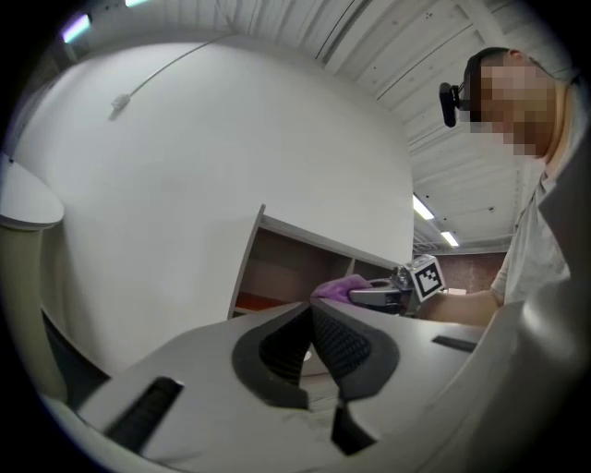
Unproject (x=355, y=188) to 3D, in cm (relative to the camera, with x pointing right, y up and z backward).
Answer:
(27.2, 22.4, -65.2)

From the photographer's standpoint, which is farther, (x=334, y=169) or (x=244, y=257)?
(x=334, y=169)

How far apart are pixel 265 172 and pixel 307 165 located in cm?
19.0

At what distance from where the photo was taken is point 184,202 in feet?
1.243

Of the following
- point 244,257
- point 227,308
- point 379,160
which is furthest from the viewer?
point 379,160

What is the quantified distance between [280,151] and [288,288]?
1.788 ft

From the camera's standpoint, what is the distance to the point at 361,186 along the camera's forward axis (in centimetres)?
67.3

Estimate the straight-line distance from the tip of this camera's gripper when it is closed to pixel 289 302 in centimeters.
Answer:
40.2

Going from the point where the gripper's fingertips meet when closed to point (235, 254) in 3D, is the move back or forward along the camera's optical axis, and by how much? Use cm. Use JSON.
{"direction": "forward", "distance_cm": 31.7}

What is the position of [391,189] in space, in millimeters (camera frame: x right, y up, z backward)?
(580, 282, -781)

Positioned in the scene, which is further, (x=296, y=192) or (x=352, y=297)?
(x=296, y=192)

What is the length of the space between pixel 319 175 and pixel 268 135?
284 mm

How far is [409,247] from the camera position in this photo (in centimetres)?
80.4

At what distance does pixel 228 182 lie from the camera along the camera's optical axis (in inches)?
17.34

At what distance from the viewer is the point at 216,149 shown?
43.1cm

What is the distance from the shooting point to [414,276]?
213mm

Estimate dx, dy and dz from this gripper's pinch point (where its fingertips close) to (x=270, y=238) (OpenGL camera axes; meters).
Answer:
(-0.114, 0.035, -0.363)

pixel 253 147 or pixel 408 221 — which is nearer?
pixel 253 147

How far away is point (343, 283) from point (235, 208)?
403mm

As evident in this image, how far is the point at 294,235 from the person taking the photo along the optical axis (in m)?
0.359

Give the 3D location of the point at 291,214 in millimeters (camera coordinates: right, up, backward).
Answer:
(-35, 71, -515)

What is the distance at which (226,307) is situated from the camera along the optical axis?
39.5 cm

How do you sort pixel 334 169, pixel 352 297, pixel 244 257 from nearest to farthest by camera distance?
pixel 352 297, pixel 244 257, pixel 334 169

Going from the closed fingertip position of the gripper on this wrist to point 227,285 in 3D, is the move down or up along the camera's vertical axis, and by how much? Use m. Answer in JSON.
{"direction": "down", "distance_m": 0.114}

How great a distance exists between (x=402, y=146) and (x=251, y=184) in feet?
4.453

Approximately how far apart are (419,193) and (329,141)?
261.1 centimetres

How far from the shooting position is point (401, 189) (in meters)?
0.836
